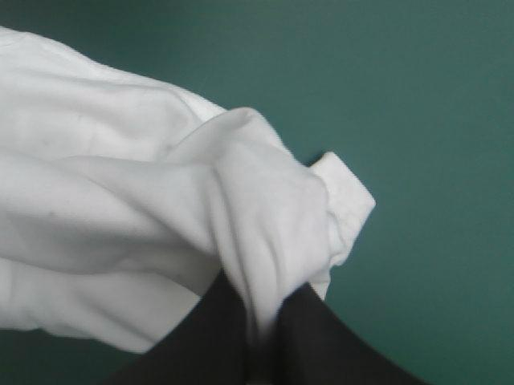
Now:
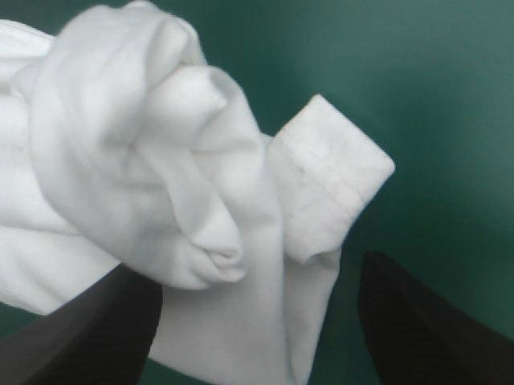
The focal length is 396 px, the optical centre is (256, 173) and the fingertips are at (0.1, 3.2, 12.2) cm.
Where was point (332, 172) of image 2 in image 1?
[343, 206]
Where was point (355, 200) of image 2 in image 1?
[358, 225]
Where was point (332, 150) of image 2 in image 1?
[341, 191]
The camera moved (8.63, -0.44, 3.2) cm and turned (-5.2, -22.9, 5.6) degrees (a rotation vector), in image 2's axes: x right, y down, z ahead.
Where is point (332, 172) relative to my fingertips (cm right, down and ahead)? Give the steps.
In image 1: (343, 206)
Lens distortion: small
Without the rotation = (343, 206) rotated by (5.2, 22.9, -5.6) degrees = (537, 153)
Shift in x = 537 - 332 = 205 px
Pixels from centre = 537 - 256 = 281 px
Depth = (focal length * move right - pixels from centre * move ahead) / shift = (396 * 8.63 - 281 * 3.2) / 205 = (3417.48 - 899.2) / 205 = 2518.28 / 205 = 12.3 cm
Right of the camera = (x - centre x) * depth / focal length = (332 - 256) * 12.3 / 396 = 2.4 cm
Down from the camera = (y - centre y) * depth / focal length = (172 - 173) * 12.3 / 396 = 0.0 cm
Offset = (right, down, depth) - fingertips = (2.4, 0.0, 12.3) - (0.1, 3.2, 12.2) = (2.3, -3.2, 0.1) cm
Between the fingers? no
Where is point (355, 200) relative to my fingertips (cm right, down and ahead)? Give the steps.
In image 1: (358, 225)
Lens distortion: small
Without the rotation = (358, 225) rotated by (5.2, 22.9, -5.6) degrees = (560, 174)
Shift in x = 560 - 355 = 205 px
Pixels from centre = 560 - 256 = 304 px
Depth = (focal length * move right - pixels from centre * move ahead) / shift = (396 * 8.63 - 304 * 3.2) / 205 = (3417.48 - 972.8) / 205 = 2444.68 / 205 = 11.9 cm
Right of the camera = (x - centre x) * depth / focal length = (355 - 256) * 11.9 / 396 = 3.0 cm
Down from the camera = (y - centre y) * depth / focal length = (200 - 173) * 11.9 / 396 = 0.8 cm
Offset = (right, down, depth) - fingertips = (3.0, 0.8, 11.9) - (0.1, 3.2, 12.2) = (2.9, -2.4, -0.3) cm
Between the fingers? no
